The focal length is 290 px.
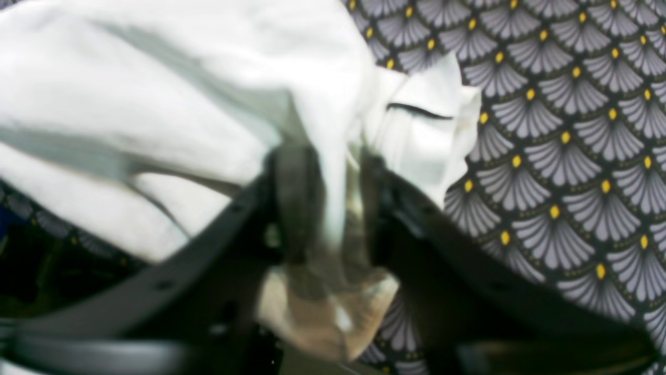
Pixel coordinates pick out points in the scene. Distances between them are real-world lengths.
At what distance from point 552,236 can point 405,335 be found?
0.083 m

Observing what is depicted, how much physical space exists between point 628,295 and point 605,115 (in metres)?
0.088

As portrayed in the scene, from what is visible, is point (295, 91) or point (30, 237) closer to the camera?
point (295, 91)

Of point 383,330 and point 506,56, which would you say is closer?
point 383,330

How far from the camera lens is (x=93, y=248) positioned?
6.66 inches

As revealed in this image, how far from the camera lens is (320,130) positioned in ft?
0.365

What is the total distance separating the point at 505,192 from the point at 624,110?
0.252 ft

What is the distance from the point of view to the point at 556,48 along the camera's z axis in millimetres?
159

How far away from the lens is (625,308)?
120 mm

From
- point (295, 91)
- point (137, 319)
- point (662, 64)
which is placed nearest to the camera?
point (137, 319)

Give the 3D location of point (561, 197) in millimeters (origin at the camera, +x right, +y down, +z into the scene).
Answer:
(110, 5, 137)

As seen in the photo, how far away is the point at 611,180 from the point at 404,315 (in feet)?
0.392

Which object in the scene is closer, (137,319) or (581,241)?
(137,319)

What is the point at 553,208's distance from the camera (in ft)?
0.446

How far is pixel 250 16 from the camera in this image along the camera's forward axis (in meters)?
0.127

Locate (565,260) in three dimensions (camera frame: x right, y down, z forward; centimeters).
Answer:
(10.6, 3.3, 12.9)

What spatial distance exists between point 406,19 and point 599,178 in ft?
0.455

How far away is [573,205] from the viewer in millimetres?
135

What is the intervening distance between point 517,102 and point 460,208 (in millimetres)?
68

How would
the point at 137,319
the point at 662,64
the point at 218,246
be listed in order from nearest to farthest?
1. the point at 137,319
2. the point at 218,246
3. the point at 662,64

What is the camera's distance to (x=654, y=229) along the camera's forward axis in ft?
0.419

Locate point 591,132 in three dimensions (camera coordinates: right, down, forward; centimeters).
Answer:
(13.1, -2.8, 14.3)

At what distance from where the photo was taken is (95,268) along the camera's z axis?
0.170 metres
